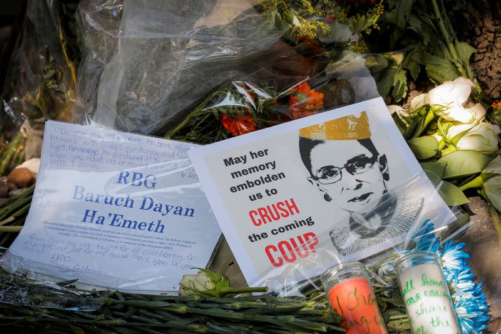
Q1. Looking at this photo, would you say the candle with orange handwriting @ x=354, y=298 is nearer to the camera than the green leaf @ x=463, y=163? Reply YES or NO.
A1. YES

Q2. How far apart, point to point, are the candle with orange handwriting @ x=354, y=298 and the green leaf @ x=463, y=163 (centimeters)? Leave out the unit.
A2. 34

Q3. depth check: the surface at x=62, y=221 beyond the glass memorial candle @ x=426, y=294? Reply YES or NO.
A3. YES

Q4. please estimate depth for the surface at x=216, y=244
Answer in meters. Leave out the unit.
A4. 1.12

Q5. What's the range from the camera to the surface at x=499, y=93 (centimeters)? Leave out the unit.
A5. 130

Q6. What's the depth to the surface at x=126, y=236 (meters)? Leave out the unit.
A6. 1.12

